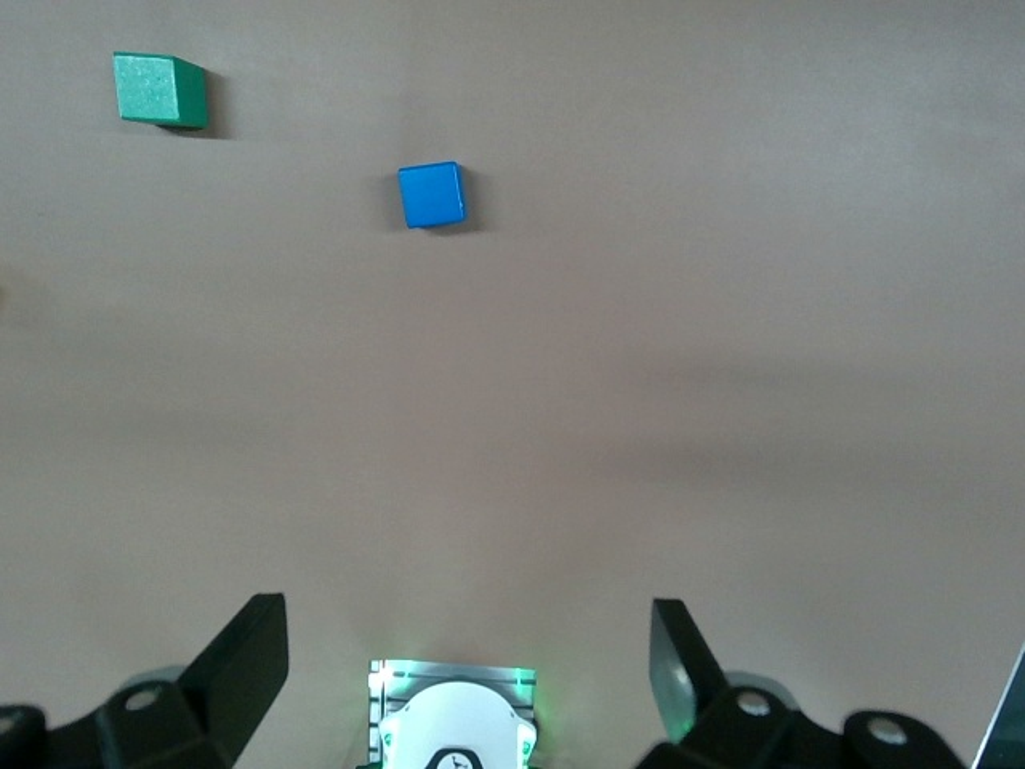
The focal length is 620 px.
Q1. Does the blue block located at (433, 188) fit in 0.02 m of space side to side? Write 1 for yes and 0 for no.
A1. 0

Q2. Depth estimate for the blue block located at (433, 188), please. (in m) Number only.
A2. 0.517

